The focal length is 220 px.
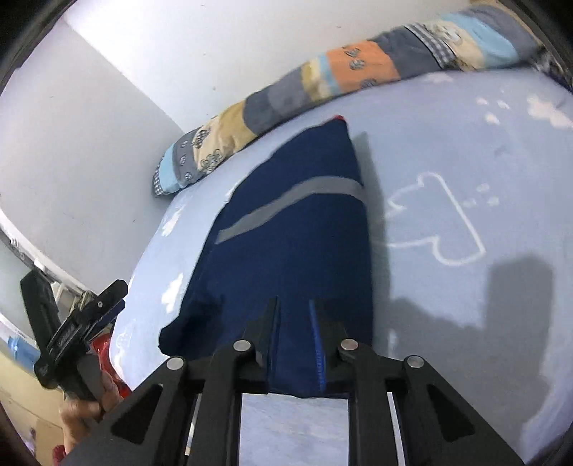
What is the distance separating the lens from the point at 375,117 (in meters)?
0.327

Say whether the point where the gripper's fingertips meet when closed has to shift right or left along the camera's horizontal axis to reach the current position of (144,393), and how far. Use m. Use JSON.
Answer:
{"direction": "left", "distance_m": 0.048}

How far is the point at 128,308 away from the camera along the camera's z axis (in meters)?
0.431

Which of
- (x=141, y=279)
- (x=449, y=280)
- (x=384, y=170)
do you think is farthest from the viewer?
(x=141, y=279)

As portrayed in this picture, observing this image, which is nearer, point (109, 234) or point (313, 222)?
point (313, 222)

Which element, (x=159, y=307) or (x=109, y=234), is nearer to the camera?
(x=159, y=307)

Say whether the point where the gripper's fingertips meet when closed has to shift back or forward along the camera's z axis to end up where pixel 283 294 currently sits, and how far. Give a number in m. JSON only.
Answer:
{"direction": "forward", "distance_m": 0.039}

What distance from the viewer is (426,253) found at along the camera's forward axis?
0.145 meters

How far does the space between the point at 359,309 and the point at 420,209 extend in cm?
10.8

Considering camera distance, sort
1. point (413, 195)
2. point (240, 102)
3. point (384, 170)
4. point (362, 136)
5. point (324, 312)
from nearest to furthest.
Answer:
point (324, 312) → point (413, 195) → point (384, 170) → point (362, 136) → point (240, 102)

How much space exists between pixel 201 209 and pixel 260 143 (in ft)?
0.839

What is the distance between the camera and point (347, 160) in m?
0.234

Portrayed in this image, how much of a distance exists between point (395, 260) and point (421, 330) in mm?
61

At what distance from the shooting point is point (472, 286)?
10.7cm

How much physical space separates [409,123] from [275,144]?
13.00 inches

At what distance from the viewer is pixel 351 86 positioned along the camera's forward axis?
45.1 centimetres

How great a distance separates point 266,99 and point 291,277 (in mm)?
578

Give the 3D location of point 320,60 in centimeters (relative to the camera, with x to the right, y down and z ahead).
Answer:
(8.5, -51.8, 45.4)

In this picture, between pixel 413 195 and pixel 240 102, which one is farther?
pixel 240 102

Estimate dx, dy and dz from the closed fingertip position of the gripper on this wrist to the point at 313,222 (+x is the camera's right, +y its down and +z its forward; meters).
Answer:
(0.019, -0.057, 0.061)

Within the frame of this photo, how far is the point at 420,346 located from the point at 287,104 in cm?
62.5

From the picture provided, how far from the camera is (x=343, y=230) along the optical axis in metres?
0.179

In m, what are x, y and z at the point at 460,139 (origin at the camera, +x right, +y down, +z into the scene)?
(0.204, -0.128, 0.183)

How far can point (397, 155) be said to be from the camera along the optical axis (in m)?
0.233

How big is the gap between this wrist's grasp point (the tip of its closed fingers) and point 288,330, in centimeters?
2.9

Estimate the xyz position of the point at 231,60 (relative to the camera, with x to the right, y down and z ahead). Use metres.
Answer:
(-0.297, -0.941, 0.798)

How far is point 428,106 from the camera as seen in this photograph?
26.2cm
